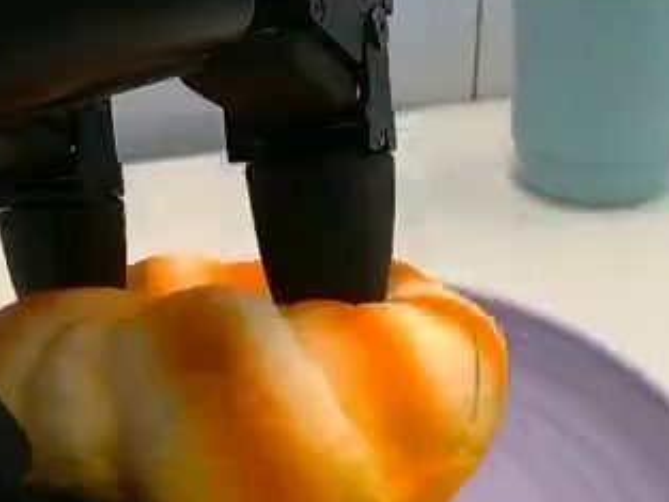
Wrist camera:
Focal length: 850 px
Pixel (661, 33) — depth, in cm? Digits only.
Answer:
32.5
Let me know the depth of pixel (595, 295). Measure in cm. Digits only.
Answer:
30.5
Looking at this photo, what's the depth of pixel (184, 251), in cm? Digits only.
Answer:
34.6
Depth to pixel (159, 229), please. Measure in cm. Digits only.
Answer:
36.4
